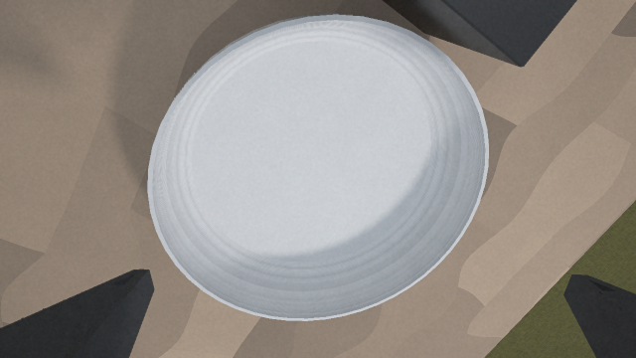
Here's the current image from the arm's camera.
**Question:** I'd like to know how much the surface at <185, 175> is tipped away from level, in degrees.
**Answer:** Approx. 49 deg

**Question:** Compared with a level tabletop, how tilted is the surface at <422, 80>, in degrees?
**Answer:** Approx. 53 deg

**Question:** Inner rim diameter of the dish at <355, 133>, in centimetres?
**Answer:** Approx. 11.4 cm

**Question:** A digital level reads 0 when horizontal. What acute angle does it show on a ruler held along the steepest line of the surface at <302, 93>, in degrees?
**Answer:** Approx. 0 deg

